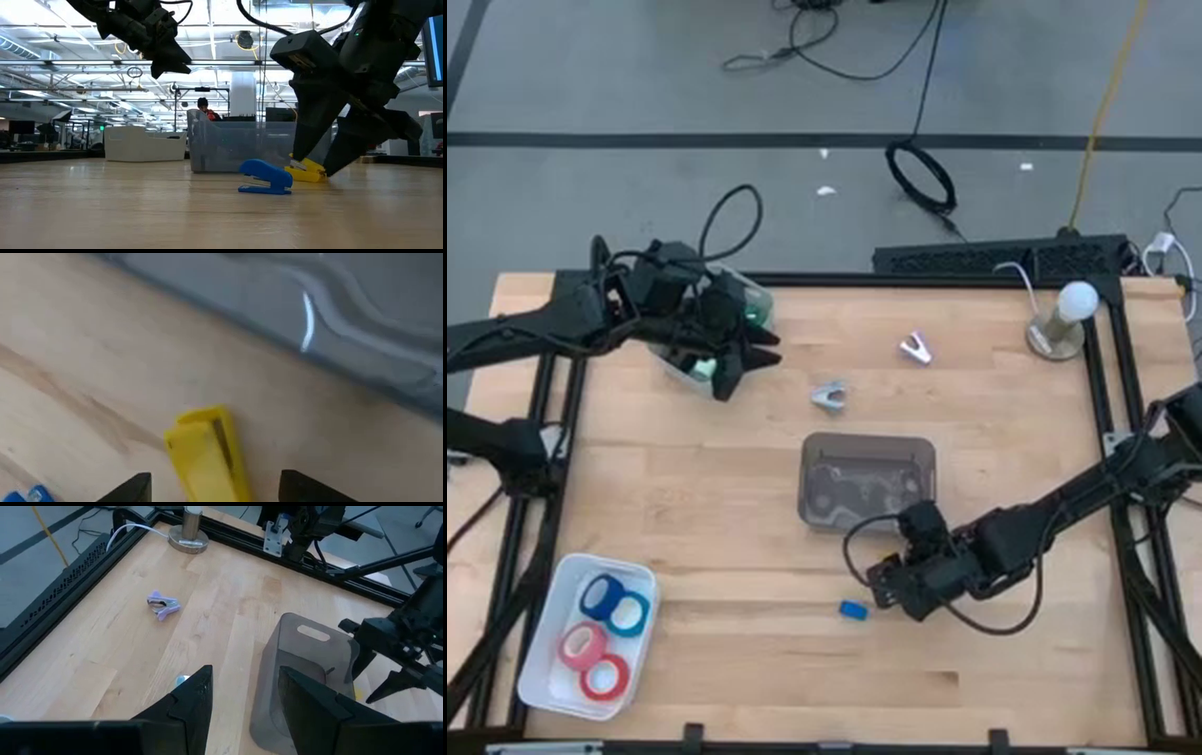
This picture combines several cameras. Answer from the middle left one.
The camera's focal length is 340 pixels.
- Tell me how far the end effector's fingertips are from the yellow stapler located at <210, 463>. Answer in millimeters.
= 9
